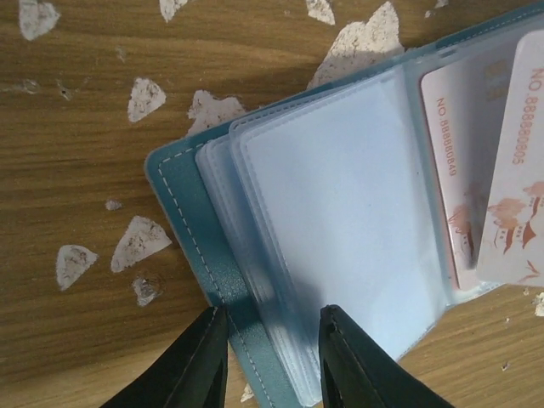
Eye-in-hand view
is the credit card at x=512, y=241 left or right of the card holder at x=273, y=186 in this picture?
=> right
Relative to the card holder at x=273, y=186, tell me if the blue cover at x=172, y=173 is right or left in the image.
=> left
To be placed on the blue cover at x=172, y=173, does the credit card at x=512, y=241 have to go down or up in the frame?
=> up
